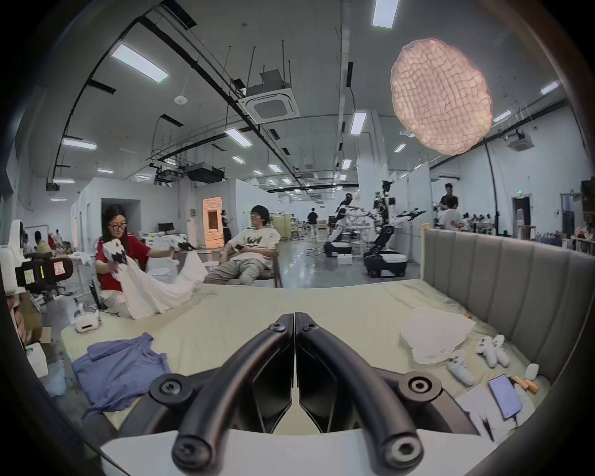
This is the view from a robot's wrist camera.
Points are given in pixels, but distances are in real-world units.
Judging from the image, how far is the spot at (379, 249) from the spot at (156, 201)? 8.15 m
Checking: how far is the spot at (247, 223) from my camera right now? 7.47 m
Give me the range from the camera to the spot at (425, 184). 2.27 m
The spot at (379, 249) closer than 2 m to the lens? no
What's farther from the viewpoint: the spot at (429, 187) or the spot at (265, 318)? the spot at (429, 187)
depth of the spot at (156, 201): 5.82 m
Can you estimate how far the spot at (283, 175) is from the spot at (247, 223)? 2.89 m
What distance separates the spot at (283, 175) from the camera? 8.12 m
